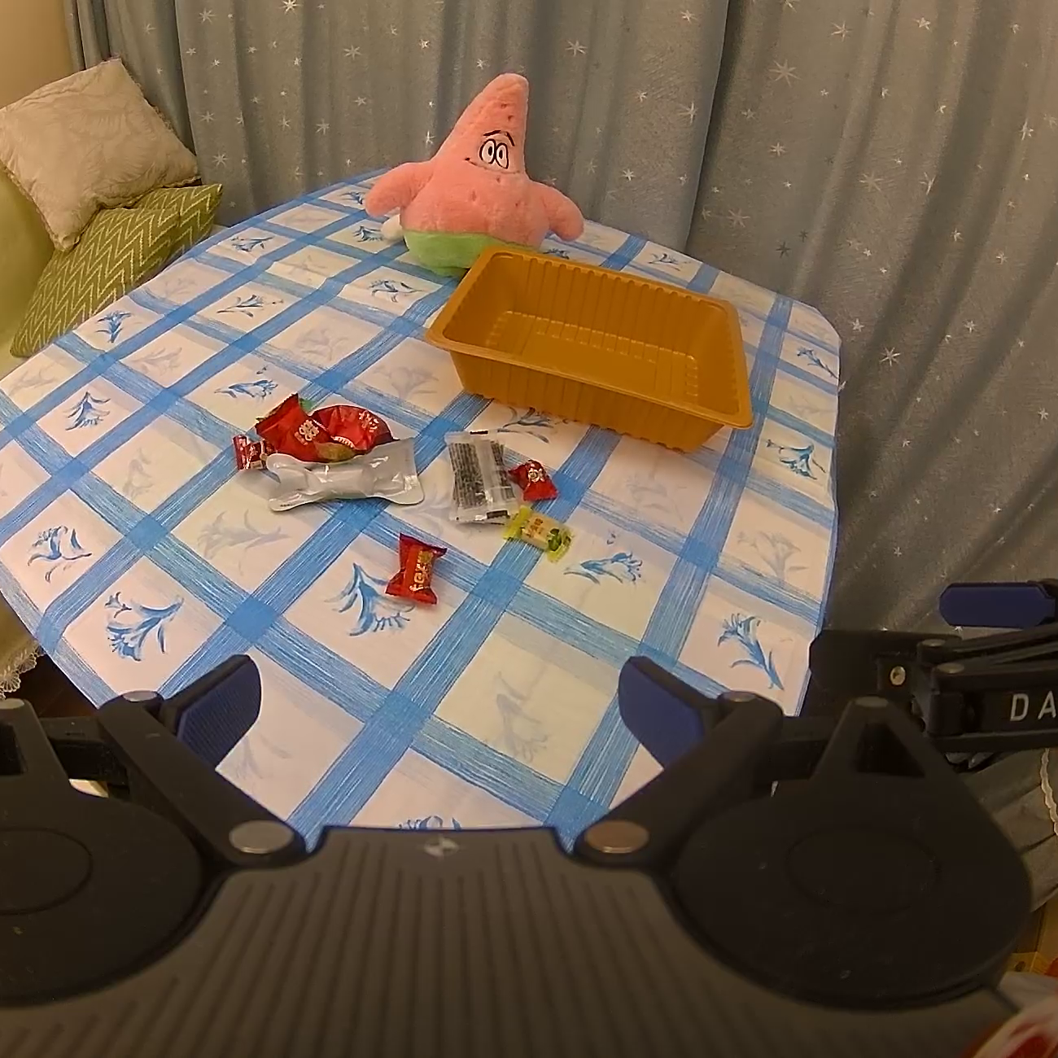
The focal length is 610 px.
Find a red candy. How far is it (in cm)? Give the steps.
Location: (413, 582)
Edges: (410, 598), (423, 542)
Span in the image = √((423 − 410)² + (598 − 542)²) = 57 px
Actual span ≈ 3.9 cm
Distance from the camera = focal length × actual span ÷ span in the image = 610 × 3.9 ÷ 57 = 41.7 cm
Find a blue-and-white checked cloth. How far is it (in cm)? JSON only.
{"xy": [91, 483], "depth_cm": 45.5}
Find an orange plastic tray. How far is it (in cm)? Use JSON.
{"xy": [629, 354], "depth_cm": 59.5}
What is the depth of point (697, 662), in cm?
37.3
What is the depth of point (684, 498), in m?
0.472
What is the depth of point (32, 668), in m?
0.995
